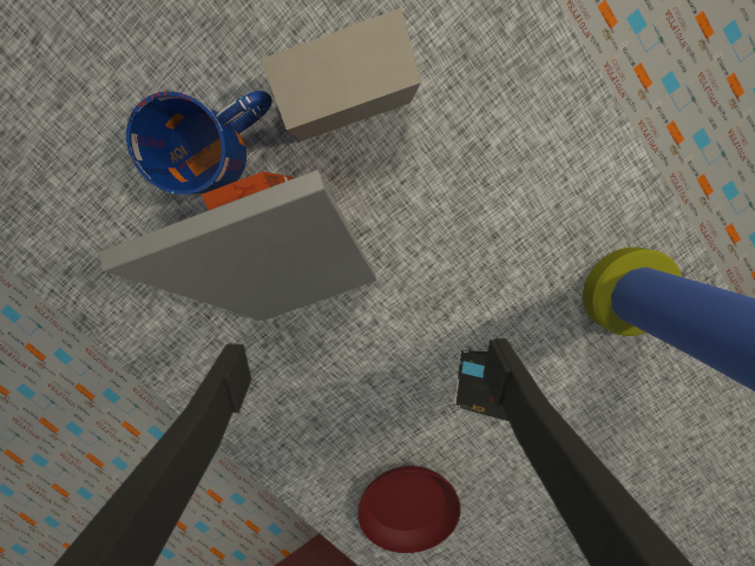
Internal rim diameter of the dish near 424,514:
0.117 meters
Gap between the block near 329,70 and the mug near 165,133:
0.007 meters
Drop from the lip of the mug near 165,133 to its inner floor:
0.050 meters
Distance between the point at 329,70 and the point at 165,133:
0.157 meters
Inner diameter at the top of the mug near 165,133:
0.067 meters
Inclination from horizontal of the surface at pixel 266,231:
59 degrees
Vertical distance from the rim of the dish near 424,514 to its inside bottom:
0.019 meters
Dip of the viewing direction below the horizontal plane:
75 degrees
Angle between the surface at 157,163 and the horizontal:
88 degrees
